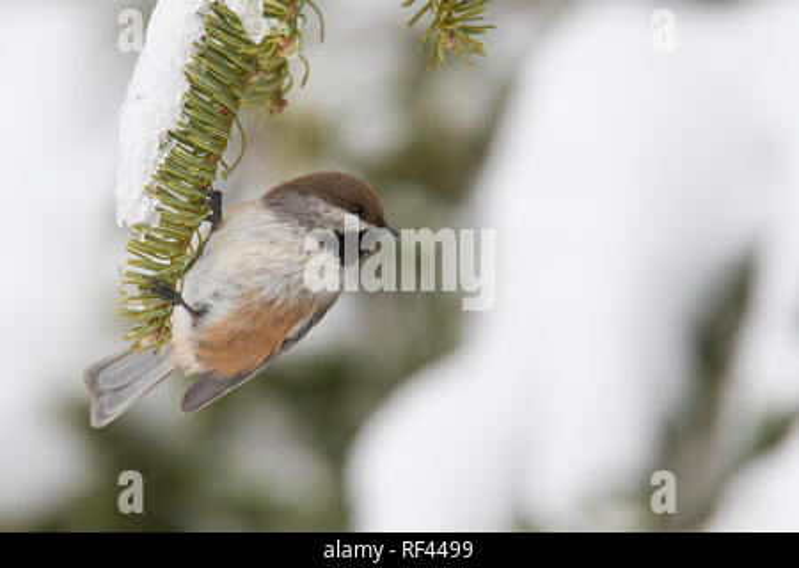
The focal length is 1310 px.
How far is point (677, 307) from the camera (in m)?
0.521
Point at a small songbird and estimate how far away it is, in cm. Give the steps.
Pixel: (244, 293)
Edge pixels: (94, 425), (364, 183)
Size in pixels = √((364 − 94)² + (425 − 183)²) = 363 px
Real size ≈ 10.5 cm
Distance from the camera = focal length × real size ÷ size in pixels = 1310 × 10.5 ÷ 363 = 37.9 cm
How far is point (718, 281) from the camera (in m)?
0.517
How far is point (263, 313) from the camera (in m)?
0.383
